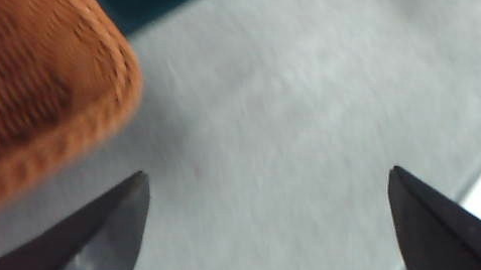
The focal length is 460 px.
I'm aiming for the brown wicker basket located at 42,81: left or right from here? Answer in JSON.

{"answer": "left"}

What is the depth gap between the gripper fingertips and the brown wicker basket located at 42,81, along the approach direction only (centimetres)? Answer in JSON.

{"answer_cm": 16.4}

